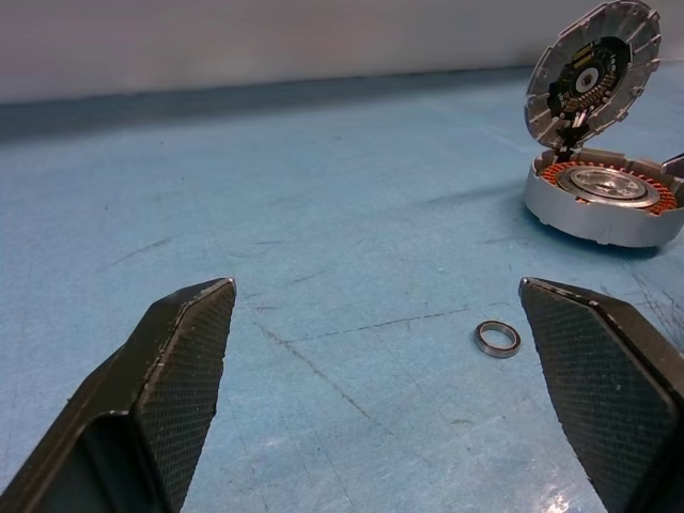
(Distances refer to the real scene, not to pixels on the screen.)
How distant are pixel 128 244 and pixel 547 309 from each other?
0.23m

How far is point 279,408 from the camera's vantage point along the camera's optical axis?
162 mm

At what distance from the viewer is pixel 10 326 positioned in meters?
0.19

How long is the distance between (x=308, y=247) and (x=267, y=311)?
5.8 centimetres

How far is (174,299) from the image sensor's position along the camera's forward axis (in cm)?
8.3

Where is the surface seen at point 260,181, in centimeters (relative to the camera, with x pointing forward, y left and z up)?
(32.2, 6.2, 6.0)

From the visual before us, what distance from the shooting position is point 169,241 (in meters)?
0.25

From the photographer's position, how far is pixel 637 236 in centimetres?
23.6

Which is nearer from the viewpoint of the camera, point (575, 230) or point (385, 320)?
point (385, 320)

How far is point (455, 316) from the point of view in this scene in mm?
205

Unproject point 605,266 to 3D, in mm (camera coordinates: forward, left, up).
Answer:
(240, -152, -4)

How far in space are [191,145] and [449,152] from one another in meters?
0.23

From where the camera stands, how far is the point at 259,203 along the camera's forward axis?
0.958ft

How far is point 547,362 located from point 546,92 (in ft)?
0.78

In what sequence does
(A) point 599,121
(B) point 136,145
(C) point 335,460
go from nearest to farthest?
(C) point 335,460
(A) point 599,121
(B) point 136,145

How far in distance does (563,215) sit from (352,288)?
13.8 centimetres

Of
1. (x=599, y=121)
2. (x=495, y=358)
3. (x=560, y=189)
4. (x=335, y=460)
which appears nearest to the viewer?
(x=335, y=460)

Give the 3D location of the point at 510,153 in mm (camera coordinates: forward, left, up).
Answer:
(378, -152, 97)

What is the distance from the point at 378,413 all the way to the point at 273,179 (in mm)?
214

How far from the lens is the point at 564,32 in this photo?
0.817ft

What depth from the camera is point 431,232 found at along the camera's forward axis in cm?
26.7

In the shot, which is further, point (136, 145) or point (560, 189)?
point (136, 145)

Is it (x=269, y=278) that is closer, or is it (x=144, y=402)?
(x=144, y=402)
